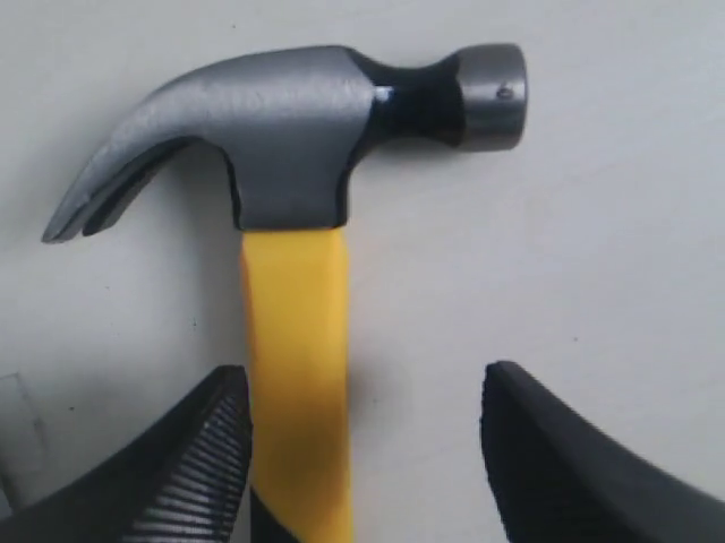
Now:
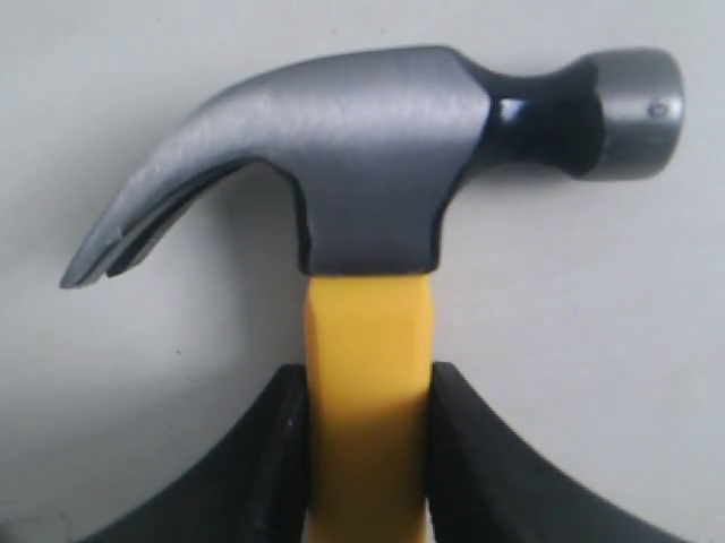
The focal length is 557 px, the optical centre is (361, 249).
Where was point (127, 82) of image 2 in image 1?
out of view
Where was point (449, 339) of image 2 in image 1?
hidden
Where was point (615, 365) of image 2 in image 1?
[488, 197]
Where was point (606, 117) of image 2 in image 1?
moved
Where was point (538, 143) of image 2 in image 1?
moved
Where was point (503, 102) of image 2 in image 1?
moved
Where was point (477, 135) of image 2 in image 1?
moved
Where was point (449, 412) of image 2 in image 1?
on the gripper
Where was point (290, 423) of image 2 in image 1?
on the gripper
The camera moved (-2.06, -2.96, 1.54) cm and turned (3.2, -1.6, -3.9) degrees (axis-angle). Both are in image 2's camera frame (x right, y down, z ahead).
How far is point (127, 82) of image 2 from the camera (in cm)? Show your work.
Same point in image 1: out of view, so can't triangulate
Depth ≈ 13.4 cm
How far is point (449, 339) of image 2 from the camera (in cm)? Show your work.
Same point in image 1: hidden, so can't triangulate
Depth ≈ 13.3 cm
